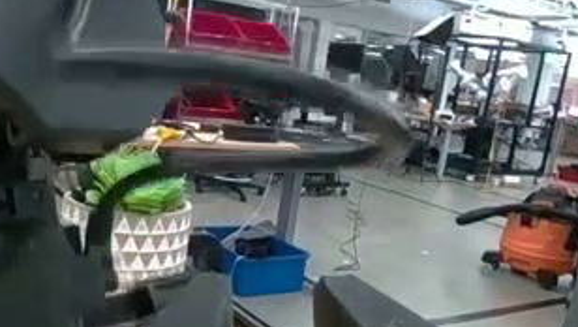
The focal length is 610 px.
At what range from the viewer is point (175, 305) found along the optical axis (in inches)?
3.34

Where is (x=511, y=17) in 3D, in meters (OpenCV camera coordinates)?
(1.908, -1.265, 5.582)

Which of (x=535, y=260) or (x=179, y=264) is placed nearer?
(x=179, y=264)

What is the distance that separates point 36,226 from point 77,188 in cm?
38.0

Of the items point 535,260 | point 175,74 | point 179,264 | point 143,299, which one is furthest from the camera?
point 535,260

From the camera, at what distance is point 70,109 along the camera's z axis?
6.70 inches

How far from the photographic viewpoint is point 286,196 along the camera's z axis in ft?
10.664

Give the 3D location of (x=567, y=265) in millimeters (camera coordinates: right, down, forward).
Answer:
(1553, 583, 3603)

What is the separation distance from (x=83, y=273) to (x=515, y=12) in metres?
5.864

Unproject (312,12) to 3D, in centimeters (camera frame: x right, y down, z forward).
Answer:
(18.0, -131.7, 539.0)

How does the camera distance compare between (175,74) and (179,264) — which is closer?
(175,74)

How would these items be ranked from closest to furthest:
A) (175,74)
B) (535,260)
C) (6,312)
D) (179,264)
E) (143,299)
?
(175,74) < (6,312) < (143,299) < (179,264) < (535,260)

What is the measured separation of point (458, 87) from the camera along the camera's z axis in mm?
5487

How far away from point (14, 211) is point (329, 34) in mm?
5328

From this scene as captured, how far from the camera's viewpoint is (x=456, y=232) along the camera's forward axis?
464.7cm

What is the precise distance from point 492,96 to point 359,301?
5576mm

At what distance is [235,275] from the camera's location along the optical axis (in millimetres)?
2762

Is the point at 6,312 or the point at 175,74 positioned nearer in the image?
the point at 175,74

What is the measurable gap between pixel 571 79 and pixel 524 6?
2.591 ft

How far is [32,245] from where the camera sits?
0.215 metres

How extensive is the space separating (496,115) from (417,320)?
5668 millimetres

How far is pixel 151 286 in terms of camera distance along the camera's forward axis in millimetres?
252

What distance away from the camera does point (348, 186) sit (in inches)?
202.71
